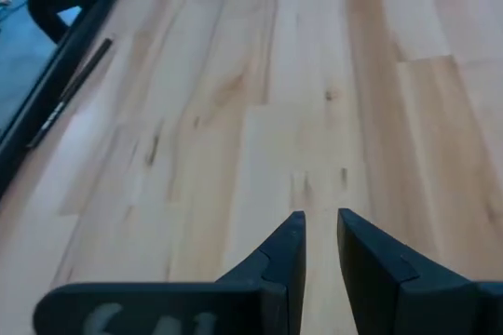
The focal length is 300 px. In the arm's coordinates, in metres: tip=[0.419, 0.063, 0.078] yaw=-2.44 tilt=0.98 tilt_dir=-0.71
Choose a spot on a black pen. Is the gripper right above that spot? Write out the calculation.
Black pen: pixel (78, 82)
Where the gripper would land: (341, 283)
Gap right in the image ≈ -0.274 m
Gap up in the image ≈ 0.230 m
Image right, in the arm's axes = (cos(yaw), sin(yaw)) = (cos(-2.44), sin(-2.44)) = (-0.764, -0.645)
Image up, in the arm's axes = (-sin(yaw), cos(yaw)) = (0.645, -0.764)
Move = gap right * image right + gap up * image up = -0.274 * (-0.764, -0.645) + 0.230 * (0.645, -0.764) = (0.358, 0.001) m
Target = tip + move = (0.419, 0.063) + (0.358, 0.001) = (0.777, 0.064) m
Length of the move = sqrt(0.358^2 + 0.001^2) = 0.358 m
Lined up (within 0.02 m)? 0.358 >= 0.02, so no
